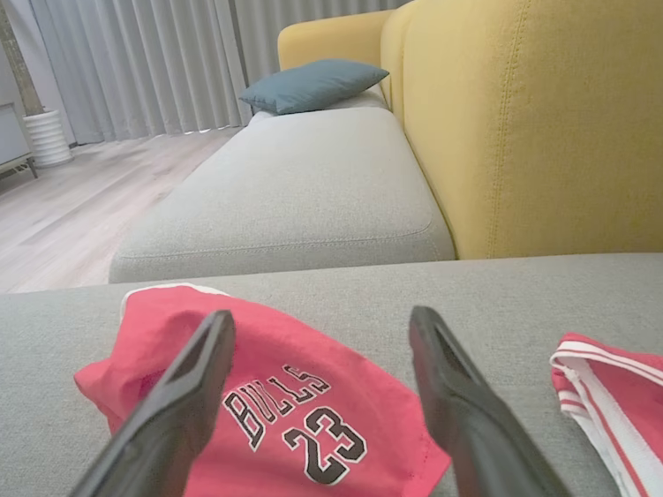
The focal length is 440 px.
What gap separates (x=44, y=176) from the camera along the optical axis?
115.96 inches

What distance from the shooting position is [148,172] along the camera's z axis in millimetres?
2646

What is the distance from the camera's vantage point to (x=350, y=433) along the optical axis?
0.20 meters

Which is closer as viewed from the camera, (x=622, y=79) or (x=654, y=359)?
(x=654, y=359)

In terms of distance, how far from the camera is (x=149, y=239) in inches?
27.76

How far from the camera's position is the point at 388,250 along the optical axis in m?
0.65

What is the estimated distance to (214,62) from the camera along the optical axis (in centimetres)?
359.5

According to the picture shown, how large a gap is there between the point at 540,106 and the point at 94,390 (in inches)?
20.09

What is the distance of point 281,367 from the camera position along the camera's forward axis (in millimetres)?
215

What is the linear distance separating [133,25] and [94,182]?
1657 mm

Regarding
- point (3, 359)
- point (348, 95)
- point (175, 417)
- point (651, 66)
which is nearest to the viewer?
point (175, 417)

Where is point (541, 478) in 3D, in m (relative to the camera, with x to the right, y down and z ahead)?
(0.032, 0.035, 0.063)

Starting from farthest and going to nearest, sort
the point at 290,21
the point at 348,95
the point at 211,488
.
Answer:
the point at 290,21 → the point at 348,95 → the point at 211,488

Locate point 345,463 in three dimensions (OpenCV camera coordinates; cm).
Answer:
(0.6, 9.5, 18.5)

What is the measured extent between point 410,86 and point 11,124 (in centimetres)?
269.5

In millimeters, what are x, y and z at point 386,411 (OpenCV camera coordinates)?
(26, 79, 205)

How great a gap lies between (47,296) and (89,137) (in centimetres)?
399.7

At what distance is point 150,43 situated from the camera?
11.691 feet

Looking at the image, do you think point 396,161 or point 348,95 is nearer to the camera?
point 396,161

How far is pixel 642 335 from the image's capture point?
1.063ft

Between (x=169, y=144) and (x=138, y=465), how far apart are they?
3647 mm

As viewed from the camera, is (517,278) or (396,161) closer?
(517,278)
